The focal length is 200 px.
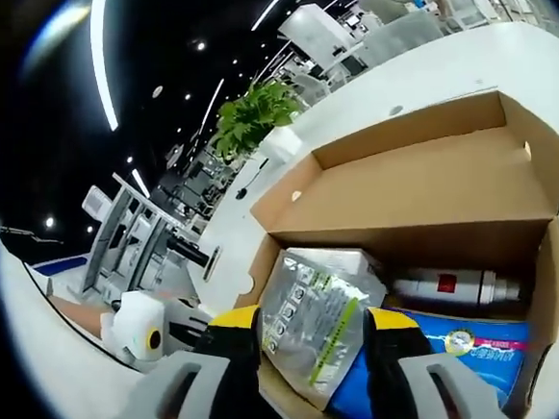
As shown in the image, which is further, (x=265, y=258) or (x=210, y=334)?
(x=265, y=258)

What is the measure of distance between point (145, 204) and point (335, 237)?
2.33 meters

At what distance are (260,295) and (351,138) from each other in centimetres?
25.1

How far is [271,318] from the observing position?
8.16 inches

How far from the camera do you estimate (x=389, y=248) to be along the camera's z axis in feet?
0.46

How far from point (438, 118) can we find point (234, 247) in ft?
2.17

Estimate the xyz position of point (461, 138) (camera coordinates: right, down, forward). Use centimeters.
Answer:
(18.8, -8.1, 14.0)

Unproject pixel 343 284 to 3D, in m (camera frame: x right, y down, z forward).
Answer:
(0.052, 0.062, 0.152)

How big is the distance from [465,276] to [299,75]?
275.1 cm

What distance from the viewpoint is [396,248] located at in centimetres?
13.5

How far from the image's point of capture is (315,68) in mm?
4300

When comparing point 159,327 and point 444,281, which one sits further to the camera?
point 159,327

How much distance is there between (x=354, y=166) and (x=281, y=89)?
20.51 inches

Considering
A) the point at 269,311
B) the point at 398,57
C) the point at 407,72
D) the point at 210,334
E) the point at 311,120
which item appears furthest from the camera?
the point at 311,120

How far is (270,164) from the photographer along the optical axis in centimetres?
97.1

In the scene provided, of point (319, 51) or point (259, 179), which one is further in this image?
point (319, 51)

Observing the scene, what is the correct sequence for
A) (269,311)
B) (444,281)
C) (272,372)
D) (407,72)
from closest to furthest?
1. (444,281)
2. (272,372)
3. (269,311)
4. (407,72)

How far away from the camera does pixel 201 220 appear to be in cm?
398.1

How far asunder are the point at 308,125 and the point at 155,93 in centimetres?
307.6

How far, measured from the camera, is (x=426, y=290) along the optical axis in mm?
119

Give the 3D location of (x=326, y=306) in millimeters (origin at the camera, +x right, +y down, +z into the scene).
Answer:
(38, 81, 153)

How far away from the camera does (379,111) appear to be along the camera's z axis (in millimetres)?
427

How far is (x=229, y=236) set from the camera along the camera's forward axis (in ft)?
2.67
